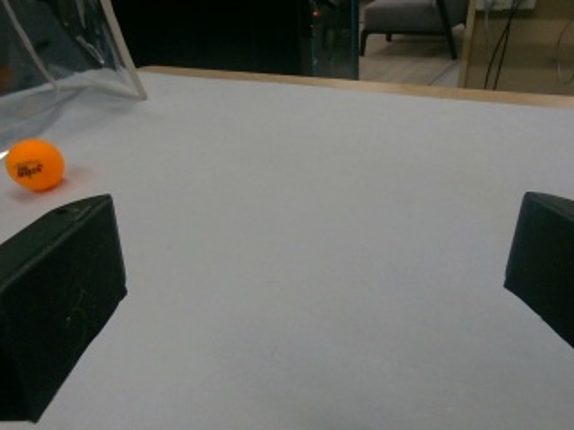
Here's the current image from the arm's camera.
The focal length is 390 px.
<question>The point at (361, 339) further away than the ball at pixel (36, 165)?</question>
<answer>No</answer>
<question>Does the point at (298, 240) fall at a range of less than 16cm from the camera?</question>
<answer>No</answer>
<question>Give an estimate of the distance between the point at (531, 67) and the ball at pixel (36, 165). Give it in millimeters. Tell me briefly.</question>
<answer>The point at (531, 67) and the ball at pixel (36, 165) sit about 1551mm from each other.</answer>
